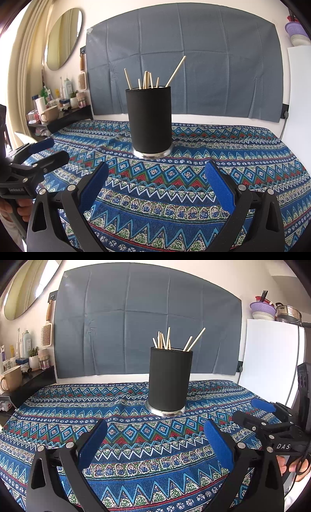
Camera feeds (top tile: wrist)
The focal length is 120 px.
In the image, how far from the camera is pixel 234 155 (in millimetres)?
260

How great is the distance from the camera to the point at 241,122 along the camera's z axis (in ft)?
1.623

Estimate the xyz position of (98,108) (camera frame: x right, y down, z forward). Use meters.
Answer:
(-0.360, -0.135, 0.693)

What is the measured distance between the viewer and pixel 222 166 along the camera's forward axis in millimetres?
231

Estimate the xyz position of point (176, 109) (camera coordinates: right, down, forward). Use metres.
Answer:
(0.102, -0.093, 0.568)

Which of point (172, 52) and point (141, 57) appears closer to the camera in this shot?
point (172, 52)

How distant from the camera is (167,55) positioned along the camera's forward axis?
0.472 meters

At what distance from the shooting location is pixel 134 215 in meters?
0.147

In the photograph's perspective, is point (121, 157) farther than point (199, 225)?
Yes

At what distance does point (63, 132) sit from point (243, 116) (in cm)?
90.9

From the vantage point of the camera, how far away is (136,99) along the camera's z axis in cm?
24.2

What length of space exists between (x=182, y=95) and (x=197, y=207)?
476mm

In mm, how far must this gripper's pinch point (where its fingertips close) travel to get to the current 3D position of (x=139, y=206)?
100

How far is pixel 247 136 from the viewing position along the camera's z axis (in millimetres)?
323

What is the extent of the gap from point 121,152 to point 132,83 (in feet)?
1.272

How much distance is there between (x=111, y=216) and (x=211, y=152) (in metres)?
0.272

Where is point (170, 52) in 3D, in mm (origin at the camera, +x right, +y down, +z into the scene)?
(70, -351, 461)

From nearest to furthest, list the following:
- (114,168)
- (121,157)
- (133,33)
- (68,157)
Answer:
(68,157) → (114,168) → (121,157) → (133,33)

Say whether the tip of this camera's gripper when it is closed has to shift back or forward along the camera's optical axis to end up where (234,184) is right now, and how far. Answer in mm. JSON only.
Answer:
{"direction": "back", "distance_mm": 69}

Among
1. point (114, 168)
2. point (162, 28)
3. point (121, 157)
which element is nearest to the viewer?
point (114, 168)

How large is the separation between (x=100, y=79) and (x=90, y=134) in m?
0.361

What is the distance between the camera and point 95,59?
560 millimetres

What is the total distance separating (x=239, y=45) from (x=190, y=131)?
0.488 metres

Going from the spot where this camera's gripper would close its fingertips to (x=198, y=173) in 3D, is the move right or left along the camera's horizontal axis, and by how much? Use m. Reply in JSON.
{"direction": "right", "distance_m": 0.089}

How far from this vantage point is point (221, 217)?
124 mm

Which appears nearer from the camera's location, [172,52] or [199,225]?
[199,225]

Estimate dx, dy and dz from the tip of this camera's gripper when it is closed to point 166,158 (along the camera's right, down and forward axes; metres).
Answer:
(0.026, 0.035, 0.153)
